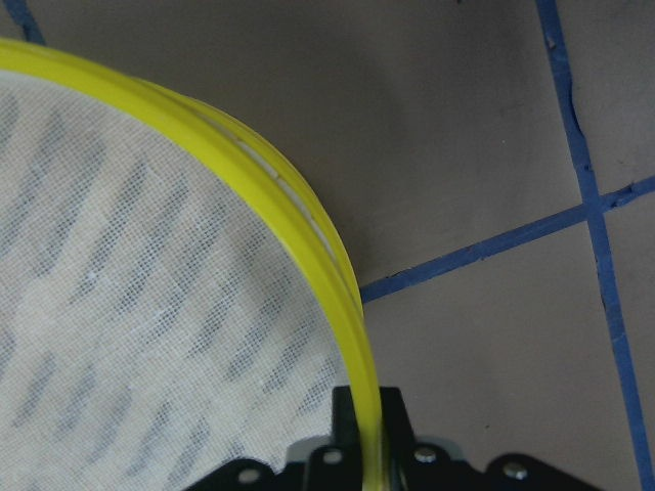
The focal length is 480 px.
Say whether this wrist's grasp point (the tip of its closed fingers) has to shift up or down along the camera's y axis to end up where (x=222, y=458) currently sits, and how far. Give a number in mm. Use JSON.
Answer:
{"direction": "down", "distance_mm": 20}

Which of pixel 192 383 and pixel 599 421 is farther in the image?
pixel 599 421

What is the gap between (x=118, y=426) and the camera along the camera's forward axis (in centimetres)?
17.5

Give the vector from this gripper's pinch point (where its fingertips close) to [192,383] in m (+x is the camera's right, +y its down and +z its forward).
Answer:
(-0.060, -0.009, 0.008)

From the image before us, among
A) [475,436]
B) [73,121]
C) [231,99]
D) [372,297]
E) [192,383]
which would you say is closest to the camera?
[73,121]

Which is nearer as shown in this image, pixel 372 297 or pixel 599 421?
pixel 372 297

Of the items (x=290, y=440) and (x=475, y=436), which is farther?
(x=475, y=436)

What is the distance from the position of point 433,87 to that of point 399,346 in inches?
5.58

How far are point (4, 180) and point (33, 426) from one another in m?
0.091

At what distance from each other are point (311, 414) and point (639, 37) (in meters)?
0.252

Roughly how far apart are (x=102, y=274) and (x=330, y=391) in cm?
8.7

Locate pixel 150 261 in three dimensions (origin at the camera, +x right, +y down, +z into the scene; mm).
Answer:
(-60, 5, 159)

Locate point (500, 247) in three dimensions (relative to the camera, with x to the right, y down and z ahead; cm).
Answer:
(9.5, 0.1, 26.5)

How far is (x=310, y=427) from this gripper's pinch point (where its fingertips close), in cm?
2.0

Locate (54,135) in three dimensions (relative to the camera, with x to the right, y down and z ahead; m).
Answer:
(-0.084, -0.034, 0.146)

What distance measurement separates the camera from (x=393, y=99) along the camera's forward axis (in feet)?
0.792

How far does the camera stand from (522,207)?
0.858 feet

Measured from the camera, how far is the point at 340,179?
9.73 inches

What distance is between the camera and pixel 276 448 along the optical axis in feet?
0.558

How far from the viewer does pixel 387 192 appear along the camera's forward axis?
251 mm

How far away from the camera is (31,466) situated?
0.581 feet

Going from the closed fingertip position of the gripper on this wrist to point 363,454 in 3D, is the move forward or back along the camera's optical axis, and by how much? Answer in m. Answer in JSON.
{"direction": "back", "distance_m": 0.023}

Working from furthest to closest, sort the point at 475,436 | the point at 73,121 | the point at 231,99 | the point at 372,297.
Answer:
the point at 475,436, the point at 372,297, the point at 231,99, the point at 73,121

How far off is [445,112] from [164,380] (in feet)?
0.601

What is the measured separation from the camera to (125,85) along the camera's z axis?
0.366 feet

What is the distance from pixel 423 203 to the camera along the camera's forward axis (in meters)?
0.255

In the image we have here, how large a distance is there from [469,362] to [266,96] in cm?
18.7
